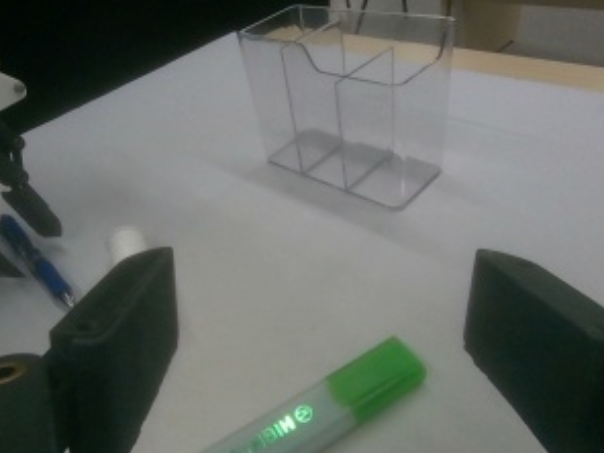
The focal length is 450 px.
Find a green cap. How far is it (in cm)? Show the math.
Location: (384, 372)
Edges: (340, 402), (413, 354)
Size in pixels = √((413 - 340)² + (402 - 354)²) = 87 px
Actual size ≈ 4.0 cm
Distance from the camera = focal length × actual size / size in pixels = 450 × 4.0 / 87 = 20.7 cm
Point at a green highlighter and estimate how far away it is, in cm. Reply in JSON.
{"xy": [276, 443], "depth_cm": 17.8}
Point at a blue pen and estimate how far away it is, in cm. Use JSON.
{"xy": [9, 229], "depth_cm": 33.6}
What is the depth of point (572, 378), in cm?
6.9
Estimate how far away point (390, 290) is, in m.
0.24
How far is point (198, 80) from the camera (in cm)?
51.9
